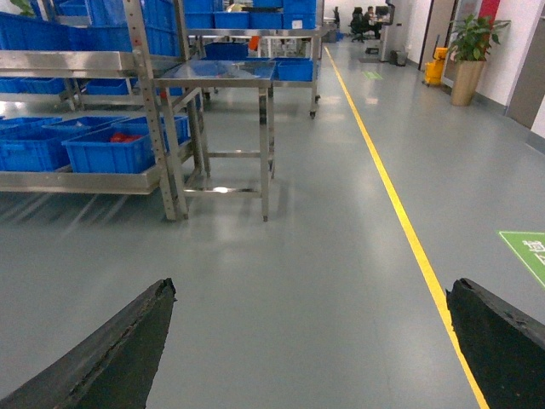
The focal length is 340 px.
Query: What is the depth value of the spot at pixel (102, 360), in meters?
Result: 0.07
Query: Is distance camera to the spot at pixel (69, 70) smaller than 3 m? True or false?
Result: true
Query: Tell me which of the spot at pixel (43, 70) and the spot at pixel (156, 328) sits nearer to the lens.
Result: spot at pixel (156, 328)
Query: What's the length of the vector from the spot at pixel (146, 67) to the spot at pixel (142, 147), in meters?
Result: 0.39
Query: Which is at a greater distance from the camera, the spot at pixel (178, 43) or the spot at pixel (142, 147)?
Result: spot at pixel (178, 43)
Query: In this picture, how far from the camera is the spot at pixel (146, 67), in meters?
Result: 1.51
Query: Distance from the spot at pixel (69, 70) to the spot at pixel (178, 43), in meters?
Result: 0.83
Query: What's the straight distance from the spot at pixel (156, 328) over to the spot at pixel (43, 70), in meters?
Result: 1.72
